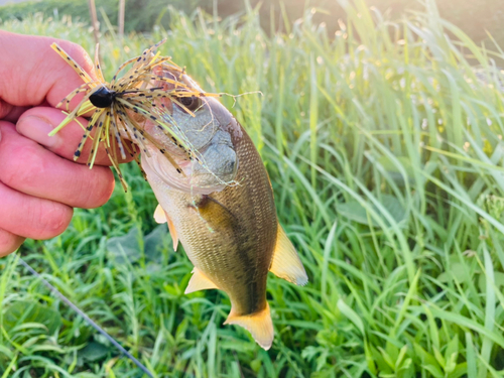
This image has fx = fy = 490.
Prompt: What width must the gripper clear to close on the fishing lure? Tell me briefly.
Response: Edge to edge, the fishing lure spans 7.5 centimeters.

